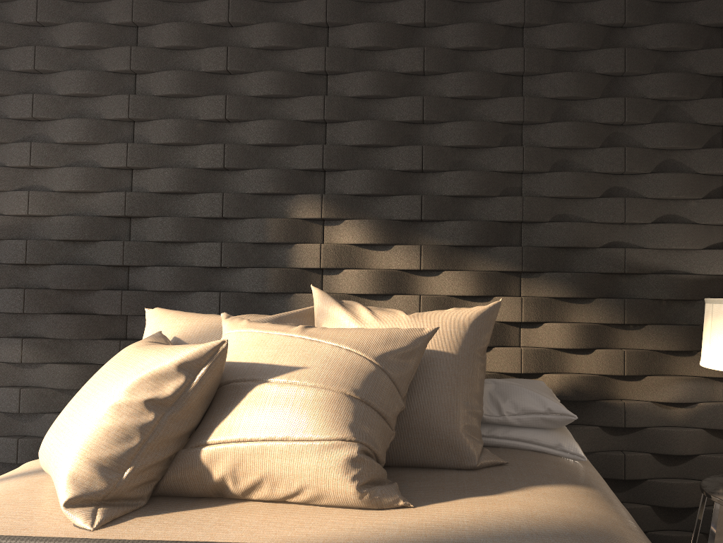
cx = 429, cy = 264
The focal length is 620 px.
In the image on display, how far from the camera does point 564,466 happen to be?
1.83m

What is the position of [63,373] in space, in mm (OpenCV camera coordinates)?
(-1463, 432, 2483)

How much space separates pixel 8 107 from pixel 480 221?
2.00 m

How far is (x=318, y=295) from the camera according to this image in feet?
6.62

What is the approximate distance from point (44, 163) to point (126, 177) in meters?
0.33

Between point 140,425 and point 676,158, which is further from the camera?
point 676,158

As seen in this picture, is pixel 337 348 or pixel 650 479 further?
pixel 650 479

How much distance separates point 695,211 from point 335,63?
61.1 inches

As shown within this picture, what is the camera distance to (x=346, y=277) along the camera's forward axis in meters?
2.48

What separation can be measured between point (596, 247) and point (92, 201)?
205cm

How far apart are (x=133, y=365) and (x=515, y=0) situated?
1.96 m

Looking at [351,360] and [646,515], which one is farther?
[646,515]

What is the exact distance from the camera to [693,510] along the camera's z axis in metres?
2.41

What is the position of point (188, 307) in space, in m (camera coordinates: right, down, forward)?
(-0.97, 0.17, 2.51)

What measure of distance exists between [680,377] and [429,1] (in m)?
1.79

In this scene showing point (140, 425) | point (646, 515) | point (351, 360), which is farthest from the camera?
point (646, 515)

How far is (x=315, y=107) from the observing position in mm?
2502

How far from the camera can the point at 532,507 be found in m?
1.43

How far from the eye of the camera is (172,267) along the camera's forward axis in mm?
2486

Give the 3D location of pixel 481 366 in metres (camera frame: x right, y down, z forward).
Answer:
(0.16, 0.31, 1.88)

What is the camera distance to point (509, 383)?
2089mm

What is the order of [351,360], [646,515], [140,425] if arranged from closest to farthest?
[140,425], [351,360], [646,515]

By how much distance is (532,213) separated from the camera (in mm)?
2455
